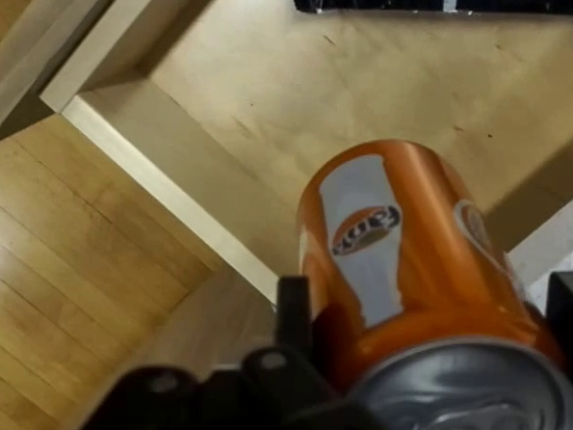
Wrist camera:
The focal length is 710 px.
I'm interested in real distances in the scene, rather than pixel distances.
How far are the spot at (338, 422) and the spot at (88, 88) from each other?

About 0.262 meters apart.

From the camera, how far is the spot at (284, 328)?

Around 0.138 meters.

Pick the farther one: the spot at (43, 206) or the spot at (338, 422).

That's the spot at (43, 206).

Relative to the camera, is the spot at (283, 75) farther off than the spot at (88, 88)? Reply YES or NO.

YES

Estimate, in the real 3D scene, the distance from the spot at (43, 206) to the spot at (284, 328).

The distance is about 1.169 meters.

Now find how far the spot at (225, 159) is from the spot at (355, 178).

~0.217 meters

